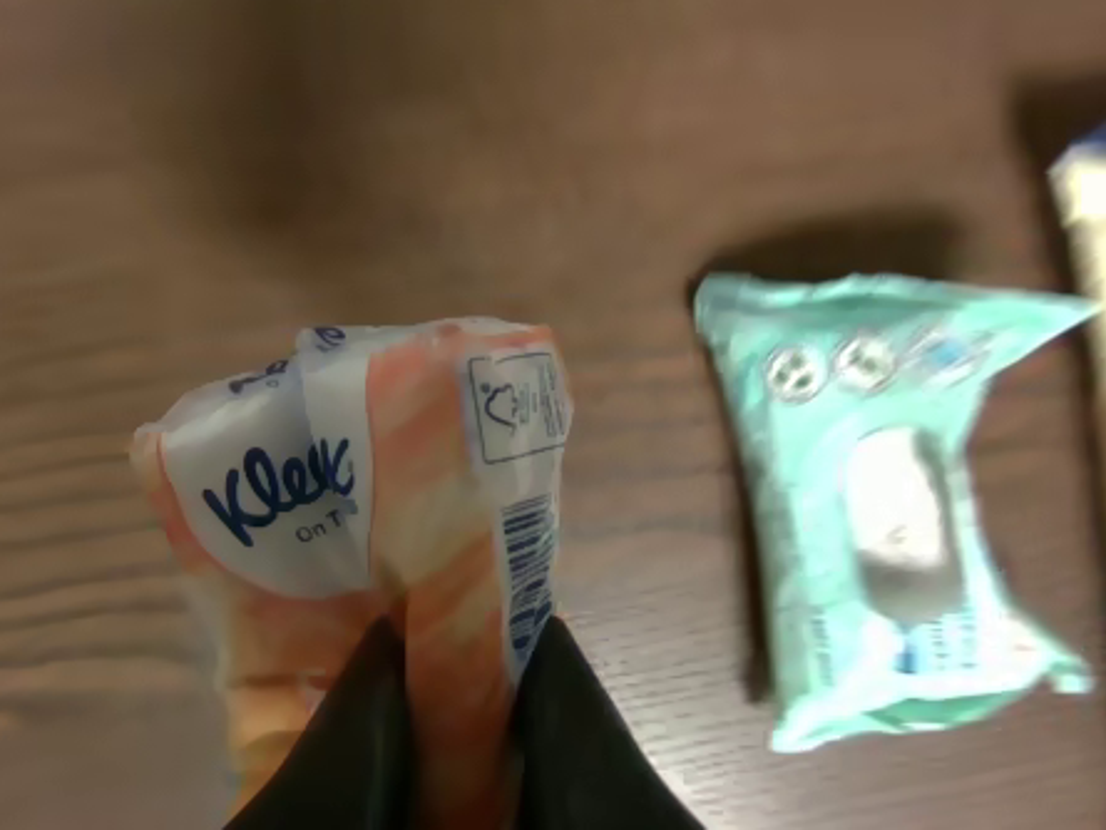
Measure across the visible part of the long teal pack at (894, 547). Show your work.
Actual span ≈ 11.3 cm
Endpoints: (894, 277), (894, 731)
Apparent span = 731 - 277 = 454 px
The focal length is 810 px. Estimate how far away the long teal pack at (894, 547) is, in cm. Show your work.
Distance = focal length × actual span / apparent span = 810 × 11.3 / 454 = 20.2 cm
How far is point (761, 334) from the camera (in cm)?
19.7
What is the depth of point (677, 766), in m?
0.230
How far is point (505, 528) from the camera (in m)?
0.080
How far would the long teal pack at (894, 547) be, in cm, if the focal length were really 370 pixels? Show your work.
Distance = focal length × actual span / apparent span = 370 × 11.3 / 454 = 9.2 cm
